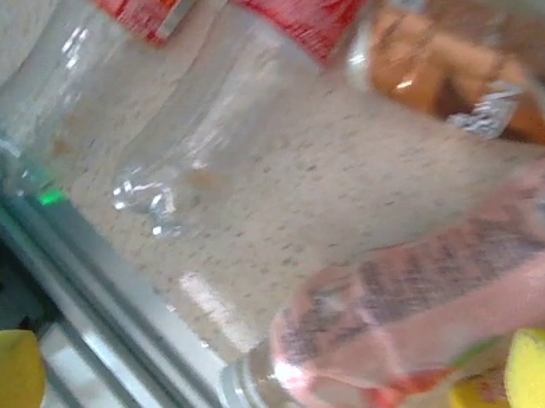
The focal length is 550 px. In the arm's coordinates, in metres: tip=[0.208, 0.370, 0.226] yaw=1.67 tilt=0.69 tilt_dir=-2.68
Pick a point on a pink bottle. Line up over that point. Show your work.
Pink bottle: pixel (473, 276)
Going straight down, the gripper lands at: (367, 296)
Offset right in the picture ≈ 0.042 m
Offset up in the picture ≈ 0.009 m
Picture right, in the arm's axes = (cos(yaw), sin(yaw)) = (cos(1.67), sin(1.67)) = (-0.099, 0.995)
Picture up, in the arm's axes = (-sin(yaw), cos(yaw)) = (-0.995, -0.099)
Move = offset right * picture right + offset up * picture up = 0.042 * (-0.099, 0.995) + 0.009 * (-0.995, -0.099) = (-0.013, 0.041) m
Target = tip + move = (0.208, 0.370) + (-0.013, 0.041) = (0.195, 0.411) m
Length of the move = sqrt((-0.013)^2 + 0.041^2) = 0.043 m
Lined up before the move (within 0.02 m)? 0.043 >= 0.02, so no
